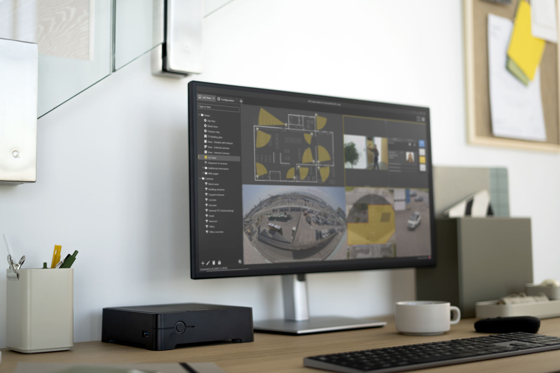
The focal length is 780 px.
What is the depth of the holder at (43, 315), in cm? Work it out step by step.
Edges: (38, 268), (38, 352)
True size ≈ 13.3 cm
Apparent size = 352 - 268 = 84 px
Distance = focal length × true size / apparent size = 780 × 13.3 / 84 = 123.5 cm
